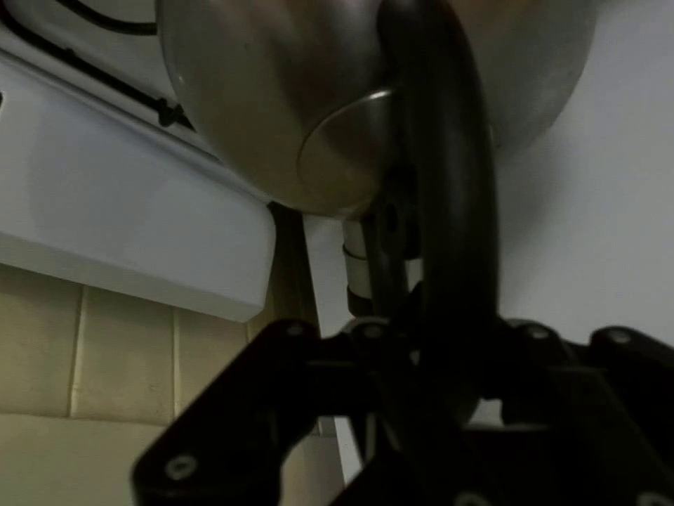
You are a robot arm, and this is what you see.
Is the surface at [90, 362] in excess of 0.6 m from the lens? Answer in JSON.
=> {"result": false}
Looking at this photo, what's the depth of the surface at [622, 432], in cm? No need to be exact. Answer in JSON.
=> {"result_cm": 9}
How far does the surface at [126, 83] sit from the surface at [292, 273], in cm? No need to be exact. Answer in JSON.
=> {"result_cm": 26}
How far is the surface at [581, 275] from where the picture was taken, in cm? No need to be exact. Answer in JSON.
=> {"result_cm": 36}
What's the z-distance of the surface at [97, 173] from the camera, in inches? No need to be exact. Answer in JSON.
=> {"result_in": 14}
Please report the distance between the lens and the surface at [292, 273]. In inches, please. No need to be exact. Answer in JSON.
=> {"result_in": 22}
